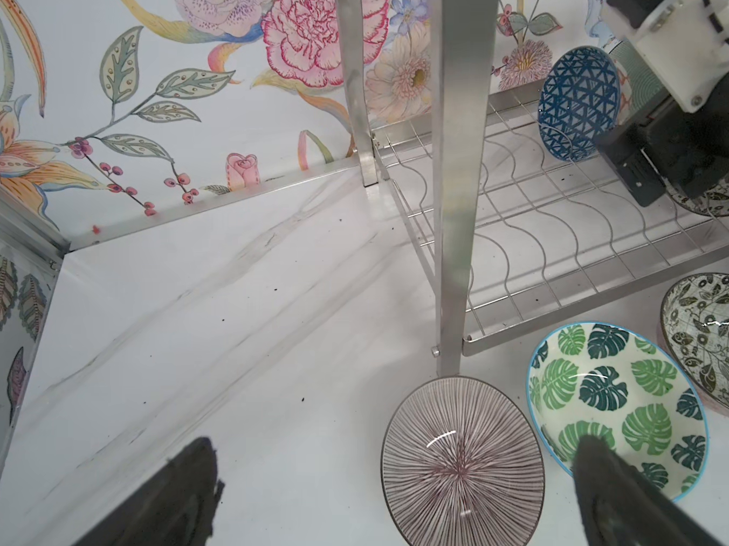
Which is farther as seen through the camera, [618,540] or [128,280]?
[128,280]

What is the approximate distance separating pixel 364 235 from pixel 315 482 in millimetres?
251

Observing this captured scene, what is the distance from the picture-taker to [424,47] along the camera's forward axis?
47.2 centimetres

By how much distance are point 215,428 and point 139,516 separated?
315 mm

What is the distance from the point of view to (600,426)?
29.2cm

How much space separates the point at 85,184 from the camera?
0.506m

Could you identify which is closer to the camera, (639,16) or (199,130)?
(639,16)

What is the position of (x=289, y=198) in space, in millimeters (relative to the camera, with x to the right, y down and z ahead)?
(-100, -97, 506)

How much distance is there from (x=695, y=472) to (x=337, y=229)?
38.8 centimetres

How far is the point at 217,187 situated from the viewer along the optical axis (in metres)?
0.556

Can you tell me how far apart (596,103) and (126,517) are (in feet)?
1.551

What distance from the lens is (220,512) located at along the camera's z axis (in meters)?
0.325

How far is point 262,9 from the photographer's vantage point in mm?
404

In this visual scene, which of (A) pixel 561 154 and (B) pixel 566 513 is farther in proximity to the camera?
(A) pixel 561 154

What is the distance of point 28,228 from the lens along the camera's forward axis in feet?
1.666

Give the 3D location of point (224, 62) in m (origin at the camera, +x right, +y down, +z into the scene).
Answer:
(-0.164, -0.235, 0.434)

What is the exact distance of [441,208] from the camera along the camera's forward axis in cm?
16.7

